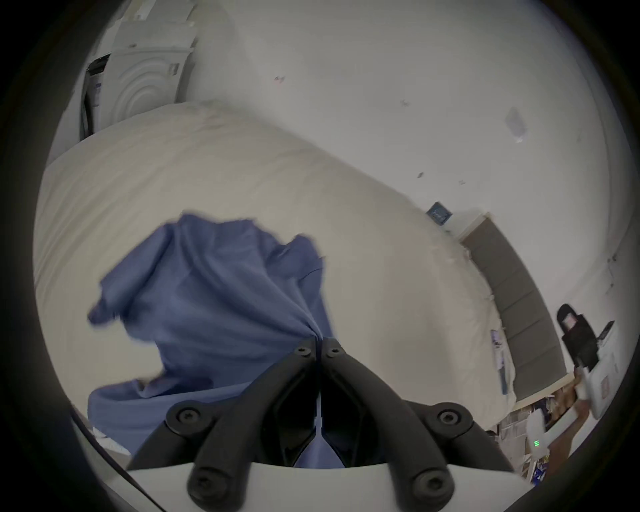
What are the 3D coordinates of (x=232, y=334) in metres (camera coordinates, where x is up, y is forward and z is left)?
(-0.084, 0.180, 0.095)

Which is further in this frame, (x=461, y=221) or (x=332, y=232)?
(x=461, y=221)

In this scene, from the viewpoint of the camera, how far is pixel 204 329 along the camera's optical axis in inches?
6.62

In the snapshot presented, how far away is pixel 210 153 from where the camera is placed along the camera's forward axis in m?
0.41

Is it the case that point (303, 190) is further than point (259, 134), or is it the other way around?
point (259, 134)

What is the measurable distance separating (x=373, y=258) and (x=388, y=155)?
80.2cm

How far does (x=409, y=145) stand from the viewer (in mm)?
874

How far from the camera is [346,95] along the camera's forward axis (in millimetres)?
740

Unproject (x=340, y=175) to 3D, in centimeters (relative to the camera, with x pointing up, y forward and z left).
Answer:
(33.2, 72.4, -8.3)

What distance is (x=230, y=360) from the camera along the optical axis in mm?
165

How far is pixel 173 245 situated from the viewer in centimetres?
20.3

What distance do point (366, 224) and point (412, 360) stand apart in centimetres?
38.3

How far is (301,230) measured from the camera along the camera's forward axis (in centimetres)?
39.0

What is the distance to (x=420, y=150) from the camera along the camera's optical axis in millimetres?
880

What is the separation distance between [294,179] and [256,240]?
311 mm

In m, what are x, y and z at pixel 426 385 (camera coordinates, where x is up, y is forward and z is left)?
(-0.269, 0.292, -0.221)

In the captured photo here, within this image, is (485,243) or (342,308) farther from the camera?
(485,243)

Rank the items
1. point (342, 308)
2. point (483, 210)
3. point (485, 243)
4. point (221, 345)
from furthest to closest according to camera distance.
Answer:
point (483, 210) → point (485, 243) → point (342, 308) → point (221, 345)

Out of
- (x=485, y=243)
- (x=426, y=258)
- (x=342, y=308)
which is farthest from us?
(x=485, y=243)

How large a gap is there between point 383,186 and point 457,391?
3.190ft

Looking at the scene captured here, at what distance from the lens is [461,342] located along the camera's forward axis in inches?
17.36

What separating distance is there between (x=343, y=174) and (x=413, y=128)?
550 millimetres

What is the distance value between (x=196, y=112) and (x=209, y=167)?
0.55 m
